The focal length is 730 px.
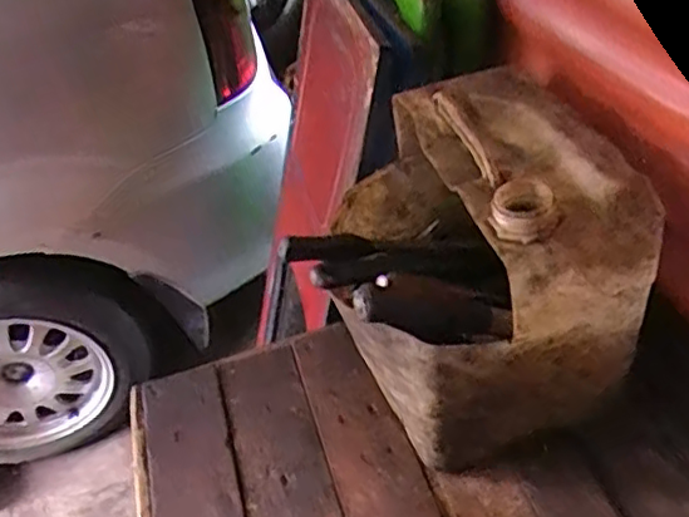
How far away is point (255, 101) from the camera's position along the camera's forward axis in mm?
1502

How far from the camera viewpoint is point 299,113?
119.7 centimetres

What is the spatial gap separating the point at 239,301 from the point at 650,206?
3.897ft

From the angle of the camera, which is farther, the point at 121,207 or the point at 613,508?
the point at 121,207

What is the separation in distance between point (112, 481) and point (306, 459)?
3.377 ft

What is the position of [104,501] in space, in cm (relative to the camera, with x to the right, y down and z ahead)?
(-54.5, 55.2, 165.2)

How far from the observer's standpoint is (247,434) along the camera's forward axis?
0.839 metres

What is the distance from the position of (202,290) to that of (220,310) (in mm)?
73

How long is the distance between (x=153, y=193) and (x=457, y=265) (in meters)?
0.849

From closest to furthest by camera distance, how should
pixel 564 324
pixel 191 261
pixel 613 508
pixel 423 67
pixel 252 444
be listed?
1. pixel 564 324
2. pixel 613 508
3. pixel 252 444
4. pixel 423 67
5. pixel 191 261

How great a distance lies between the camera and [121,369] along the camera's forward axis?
1.662 m

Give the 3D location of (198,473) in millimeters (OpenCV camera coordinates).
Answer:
(-162, 239, 809)

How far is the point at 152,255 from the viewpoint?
152.1 centimetres

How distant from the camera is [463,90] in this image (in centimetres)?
75.7

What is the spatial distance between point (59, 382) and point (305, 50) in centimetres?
97.2

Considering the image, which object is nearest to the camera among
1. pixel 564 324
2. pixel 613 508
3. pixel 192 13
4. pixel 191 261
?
pixel 564 324

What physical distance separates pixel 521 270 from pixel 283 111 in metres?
1.015

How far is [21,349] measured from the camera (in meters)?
1.534

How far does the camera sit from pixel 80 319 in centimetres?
152.0

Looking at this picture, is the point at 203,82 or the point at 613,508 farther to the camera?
the point at 203,82

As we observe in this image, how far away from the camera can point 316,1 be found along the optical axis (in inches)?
41.55

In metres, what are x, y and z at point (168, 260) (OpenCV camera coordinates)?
(-0.374, 0.004, 1.550)

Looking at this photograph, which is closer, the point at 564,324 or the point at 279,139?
the point at 564,324
